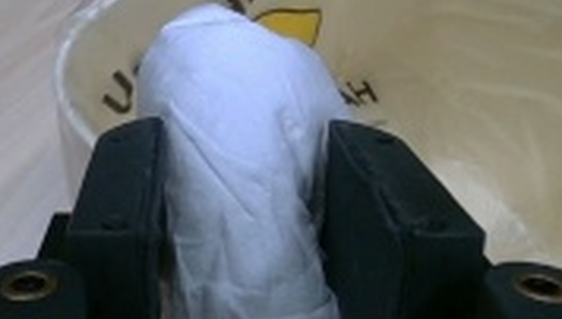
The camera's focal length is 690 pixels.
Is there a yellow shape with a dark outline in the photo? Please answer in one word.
Yes

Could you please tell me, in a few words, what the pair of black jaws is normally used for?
Gripping and holding objects

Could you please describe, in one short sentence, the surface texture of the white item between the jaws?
Its surface is wrinkled, with soft creases and folds.

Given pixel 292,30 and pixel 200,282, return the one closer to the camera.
Pixel 200,282

